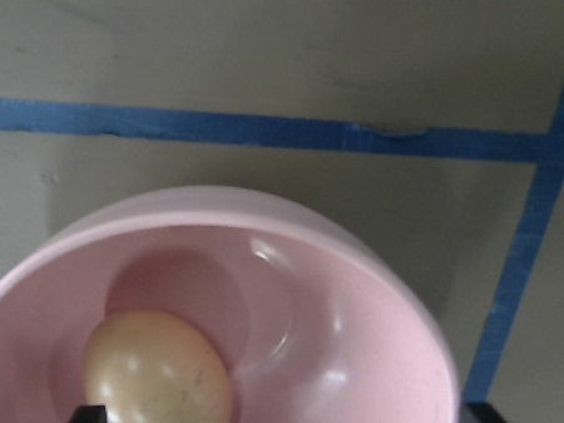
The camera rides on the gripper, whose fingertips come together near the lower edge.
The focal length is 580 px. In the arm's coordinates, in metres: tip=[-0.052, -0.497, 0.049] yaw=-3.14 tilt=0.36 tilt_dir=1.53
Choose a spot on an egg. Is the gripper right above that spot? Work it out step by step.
Egg: at (153, 369)
Going straight down, the gripper lands at: (272, 329)
Offset right in the image ~ -0.037 m
Offset up in the image ~ -0.001 m
Image right, in the arm's axes = (cos(yaw), sin(yaw)) = (cos(-3.14), sin(-3.14)) = (-1.000, -0.002)
Image up, in the arm's axes = (-sin(yaw), cos(yaw)) = (0.002, -1.000)
Move = offset right * image right + offset up * image up = -0.037 * (-1.000, -0.002) + (-0.001) * (0.002, -1.000) = (0.037, 0.001) m
New position = tip + move = (-0.052, -0.497) + (0.037, 0.001) = (-0.015, -0.496) m
Length of the move = sqrt(0.037**2 + 0.001**2) = 0.037 m
Lined up (within 0.02 m)? 0.037 >= 0.02, so no
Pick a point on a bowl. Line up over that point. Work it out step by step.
Bowl: at (332, 350)
Going straight down, the gripper lands at: (272, 329)
Offset right in the image ~ 0.020 m
Offset up in the image ~ -0.003 m
Image right, in the arm's axes = (cos(yaw), sin(yaw)) = (cos(-3.14), sin(-3.14)) = (-1.000, -0.002)
Image up, in the arm's axes = (-sin(yaw), cos(yaw)) = (0.002, -1.000)
Move = offset right * image right + offset up * image up = 0.020 * (-1.000, -0.002) + (-0.003) * (0.002, -1.000) = (-0.020, 0.003) m
New position = tip + move = (-0.052, -0.497) + (-0.020, 0.003) = (-0.072, -0.494) m
Length of the move = sqrt((-0.020)**2 + 0.003**2) = 0.02022 m
Already lined up (within 0.02 m)? 0.02022 >= 0.02, so no
